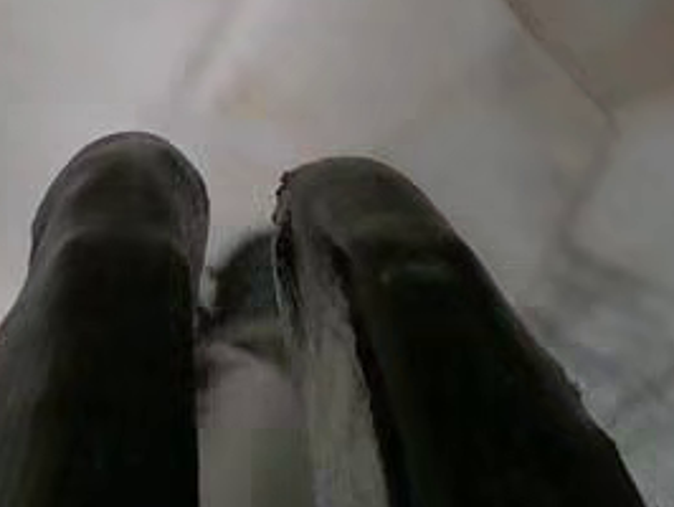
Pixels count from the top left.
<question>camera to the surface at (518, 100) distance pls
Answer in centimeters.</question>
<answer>The depth is 66.2 centimeters.</answer>
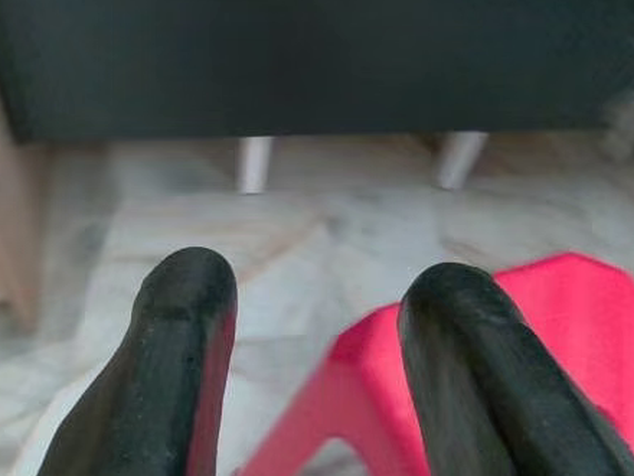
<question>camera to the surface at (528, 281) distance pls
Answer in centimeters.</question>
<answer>The depth is 44.7 centimeters.</answer>
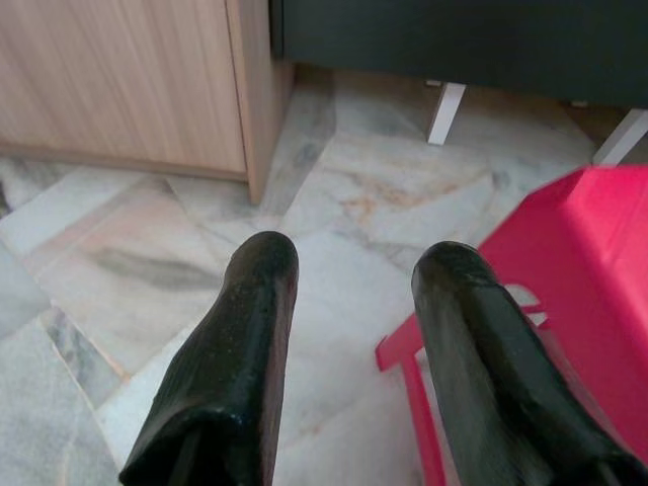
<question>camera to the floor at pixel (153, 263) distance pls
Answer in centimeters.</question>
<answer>The depth is 70.4 centimeters.</answer>
